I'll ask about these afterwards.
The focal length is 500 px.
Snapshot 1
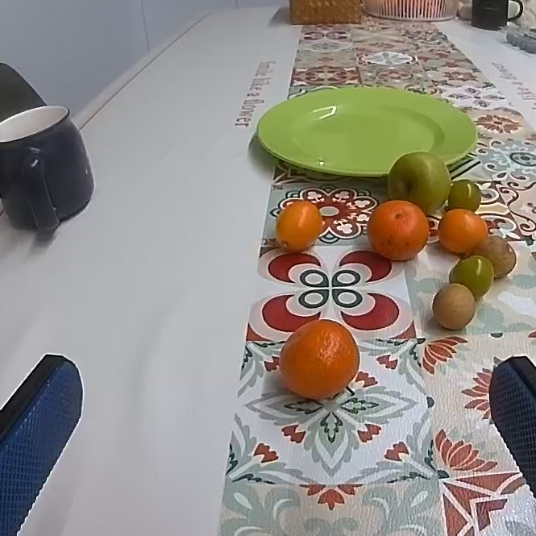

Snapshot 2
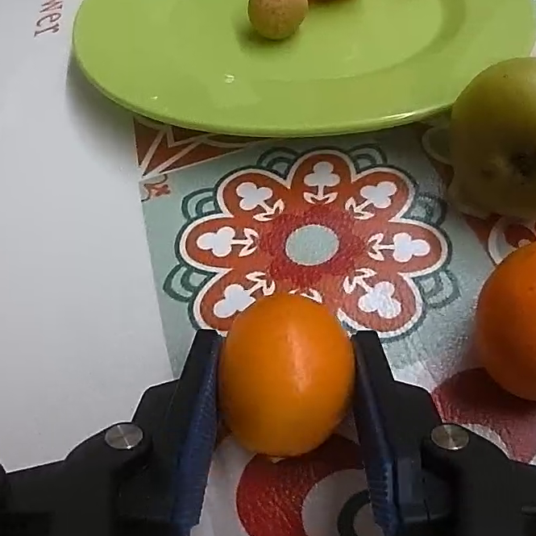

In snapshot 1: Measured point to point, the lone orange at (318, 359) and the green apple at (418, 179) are 7.0 inches apart.
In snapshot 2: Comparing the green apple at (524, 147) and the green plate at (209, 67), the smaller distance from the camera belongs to the green apple.
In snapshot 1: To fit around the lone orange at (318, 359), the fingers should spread 1.5 inches.
